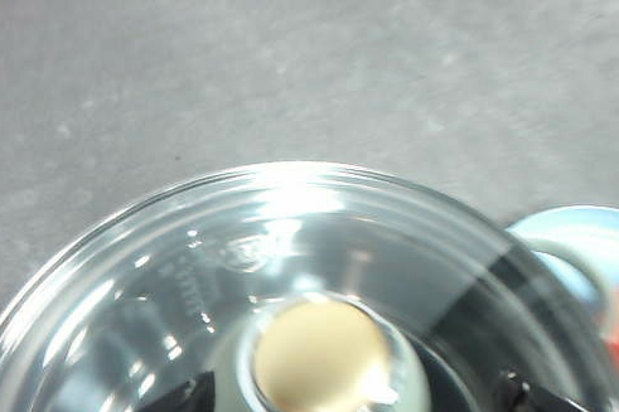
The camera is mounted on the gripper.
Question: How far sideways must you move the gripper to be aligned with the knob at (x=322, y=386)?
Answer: 0.4 inches left

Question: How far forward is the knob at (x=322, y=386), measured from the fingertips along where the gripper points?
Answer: around 0.6 inches

